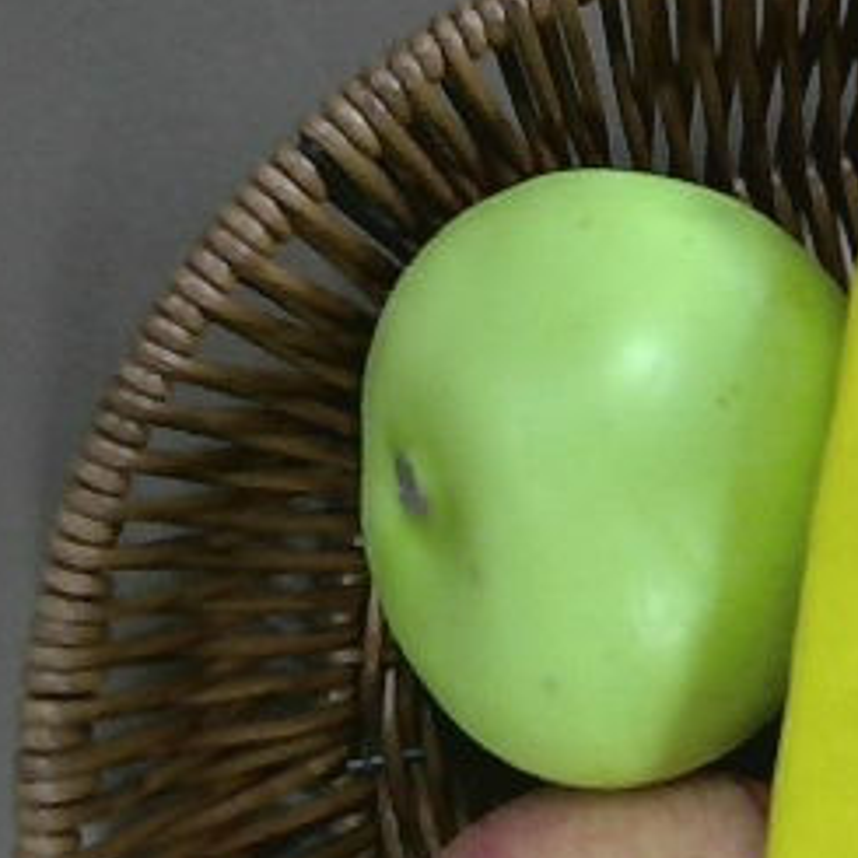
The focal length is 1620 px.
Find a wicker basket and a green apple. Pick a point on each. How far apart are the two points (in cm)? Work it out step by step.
Wicker basket: pixel (239, 775), depth: about 22.6 cm
Green apple: pixel (604, 355), depth: about 18.1 cm
Gap in the image plane: about 7.8 cm
Depth gap = 22.6 - 18.1 = 4.5 cm
Total distance = sqrt(gap in the image plane^2 + depth gap^2) = sqrt(7.8^2 + 4.5^2) = 9.0 cm
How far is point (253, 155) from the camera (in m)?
0.24
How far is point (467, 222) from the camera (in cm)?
19.9
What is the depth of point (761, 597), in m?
0.18
